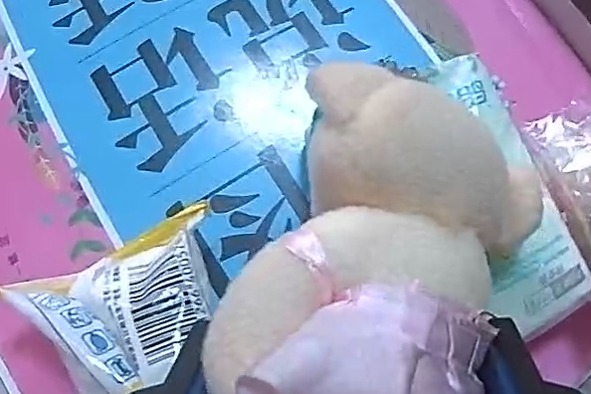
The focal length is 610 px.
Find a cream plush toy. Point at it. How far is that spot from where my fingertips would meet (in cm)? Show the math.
Where the fingertips would meet: at (357, 337), depth ≈ 13.1 cm
Cream plush toy: at (344, 345), depth ≈ 8.6 cm
Ahead = object depth - fingertip depth = 8.6 - 13.1 = -4.5 cm
Right of the fingertips ≈ -0.2 cm
Down from the fingertips ≈ -1.1 cm
Distance = sqrt(ahead^2 + right^2 + down^2) = sqrt((-4.5)^2 + (-0.2)^2 + (-1.1)^2) = 4.6 cm
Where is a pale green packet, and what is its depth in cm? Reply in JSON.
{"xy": [543, 279], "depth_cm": 15.0}
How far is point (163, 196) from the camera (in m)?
0.166
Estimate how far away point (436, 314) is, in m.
0.095
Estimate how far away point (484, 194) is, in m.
0.109
